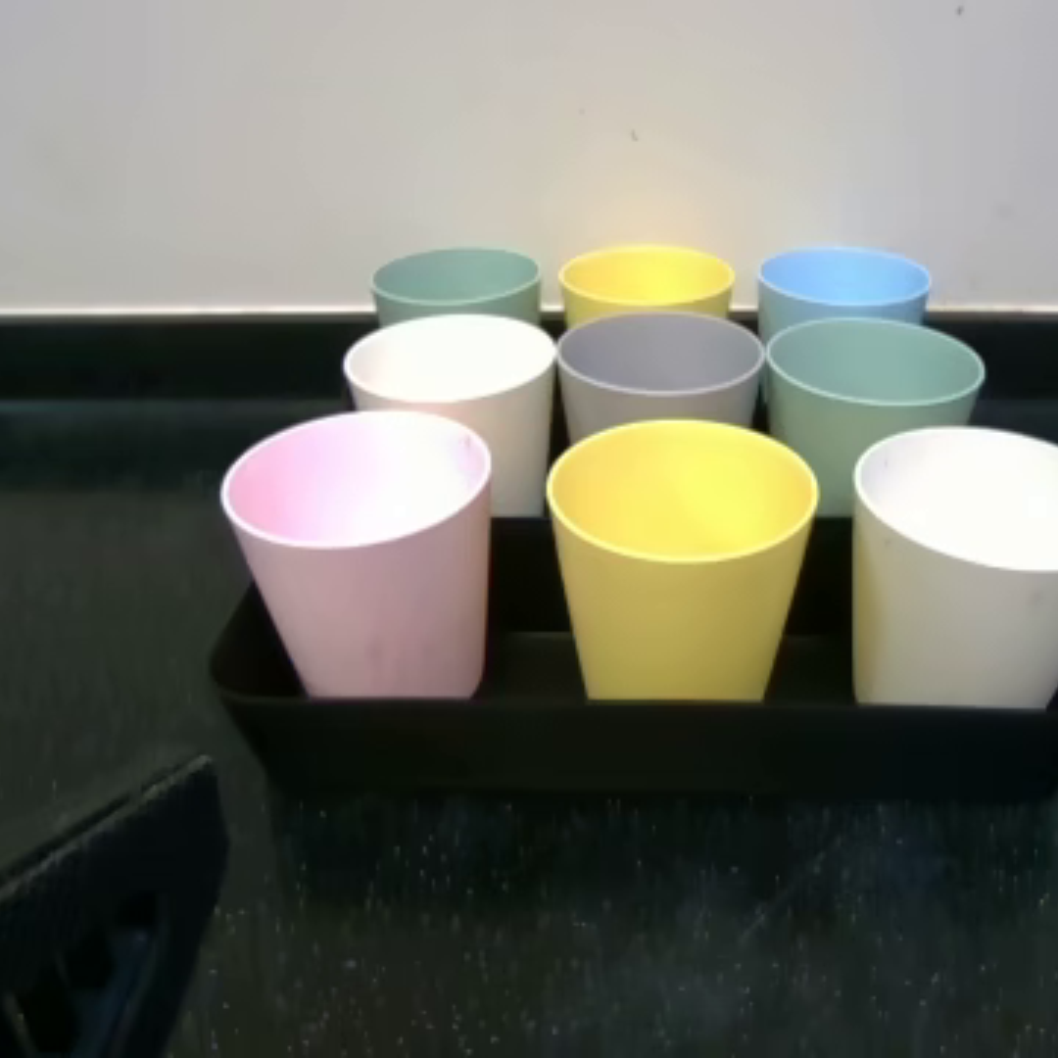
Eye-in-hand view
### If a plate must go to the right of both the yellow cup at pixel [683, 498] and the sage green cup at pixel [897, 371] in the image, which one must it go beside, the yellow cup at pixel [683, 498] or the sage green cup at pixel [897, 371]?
The sage green cup

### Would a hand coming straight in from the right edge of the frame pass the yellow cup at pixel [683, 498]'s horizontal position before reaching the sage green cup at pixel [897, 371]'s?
No

